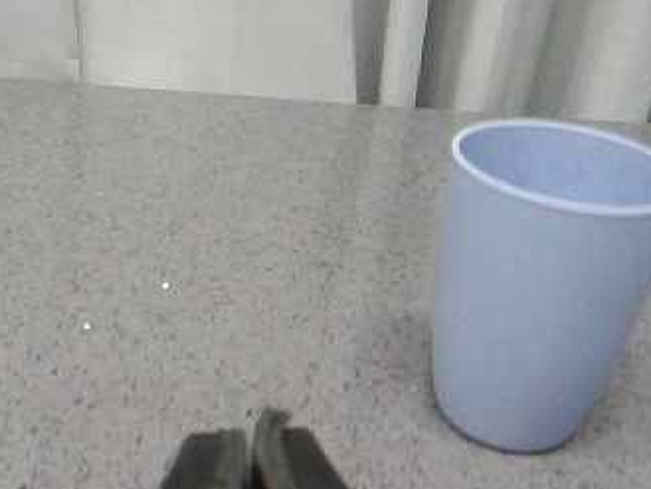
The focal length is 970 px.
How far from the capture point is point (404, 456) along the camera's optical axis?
1.158 feet

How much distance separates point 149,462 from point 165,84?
39.9 cm

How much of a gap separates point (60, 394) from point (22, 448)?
32 millimetres

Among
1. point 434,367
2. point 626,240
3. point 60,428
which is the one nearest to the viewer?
point 626,240

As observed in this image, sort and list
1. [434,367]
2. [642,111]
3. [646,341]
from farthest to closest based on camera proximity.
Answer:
[642,111] → [646,341] → [434,367]

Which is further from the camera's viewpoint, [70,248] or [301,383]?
[70,248]

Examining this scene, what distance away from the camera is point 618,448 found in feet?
1.229

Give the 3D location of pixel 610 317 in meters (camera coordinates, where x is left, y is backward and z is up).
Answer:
(-0.093, -0.329, -0.024)

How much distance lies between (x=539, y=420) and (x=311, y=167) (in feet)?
0.881

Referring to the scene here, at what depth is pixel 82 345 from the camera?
0.387m

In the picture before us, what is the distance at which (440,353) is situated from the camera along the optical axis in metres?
0.367

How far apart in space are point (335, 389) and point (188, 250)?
0.125m

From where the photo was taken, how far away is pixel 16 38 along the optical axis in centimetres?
64.5

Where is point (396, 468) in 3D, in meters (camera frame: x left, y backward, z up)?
(-0.025, -0.347, -0.080)

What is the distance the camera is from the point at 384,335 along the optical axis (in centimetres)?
42.5

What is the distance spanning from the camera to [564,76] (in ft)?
2.432

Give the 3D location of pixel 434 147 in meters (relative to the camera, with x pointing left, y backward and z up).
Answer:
(-0.070, -0.634, 0.062)

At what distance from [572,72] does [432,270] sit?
0.313 m

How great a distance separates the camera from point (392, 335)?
426 millimetres

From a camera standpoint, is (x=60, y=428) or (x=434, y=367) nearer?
(x=60, y=428)

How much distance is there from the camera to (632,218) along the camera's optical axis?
0.304 meters

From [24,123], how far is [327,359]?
29.1 cm

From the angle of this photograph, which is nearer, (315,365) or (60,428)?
(60,428)
